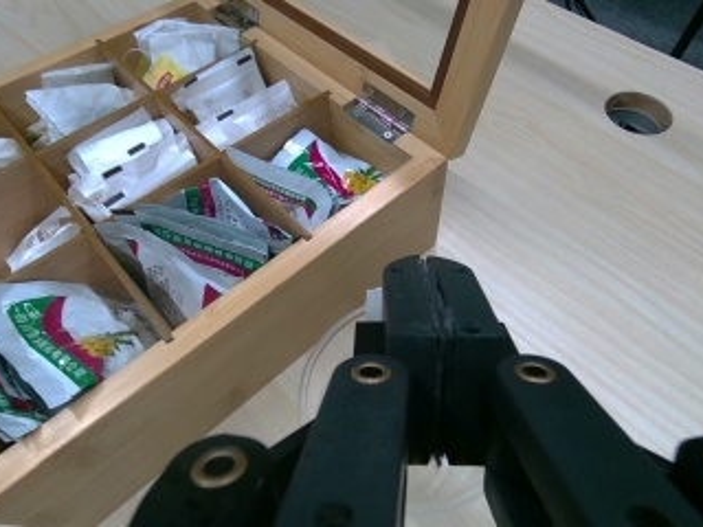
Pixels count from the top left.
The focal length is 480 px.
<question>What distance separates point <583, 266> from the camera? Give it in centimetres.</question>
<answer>28.0</answer>
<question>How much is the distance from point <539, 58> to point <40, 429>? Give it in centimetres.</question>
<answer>41.7</answer>
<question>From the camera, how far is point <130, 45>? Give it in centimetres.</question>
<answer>31.5</answer>
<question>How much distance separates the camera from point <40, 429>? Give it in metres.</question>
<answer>0.172</answer>
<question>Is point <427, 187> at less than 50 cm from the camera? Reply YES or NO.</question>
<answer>YES.</answer>
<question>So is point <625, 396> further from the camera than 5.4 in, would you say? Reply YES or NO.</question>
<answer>YES.</answer>
